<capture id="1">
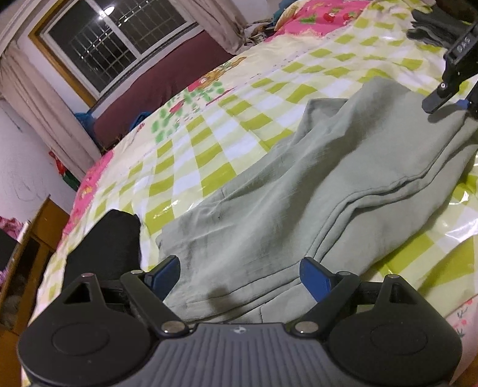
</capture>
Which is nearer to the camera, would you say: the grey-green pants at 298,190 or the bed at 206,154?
grey-green pants
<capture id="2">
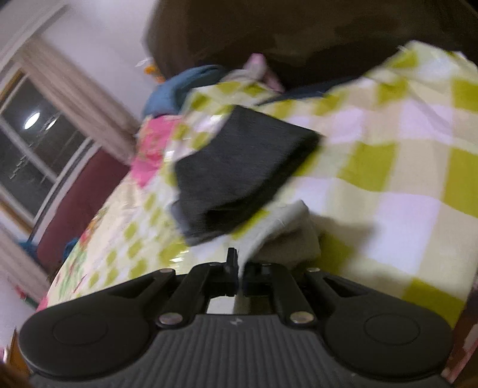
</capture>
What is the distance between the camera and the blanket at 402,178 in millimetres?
145
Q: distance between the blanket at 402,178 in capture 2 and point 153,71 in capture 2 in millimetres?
1699
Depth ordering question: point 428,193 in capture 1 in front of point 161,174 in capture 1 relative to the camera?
yes
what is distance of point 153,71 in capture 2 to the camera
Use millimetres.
1359
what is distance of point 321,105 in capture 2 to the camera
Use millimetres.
300
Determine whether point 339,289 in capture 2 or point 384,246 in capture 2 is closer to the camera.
point 339,289 in capture 2
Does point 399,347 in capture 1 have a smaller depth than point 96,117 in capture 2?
yes
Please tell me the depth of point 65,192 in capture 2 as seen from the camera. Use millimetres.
1857
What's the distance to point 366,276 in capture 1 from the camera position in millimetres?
135
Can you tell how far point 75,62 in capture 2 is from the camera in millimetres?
1552
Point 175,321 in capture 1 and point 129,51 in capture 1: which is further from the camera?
point 129,51 in capture 1
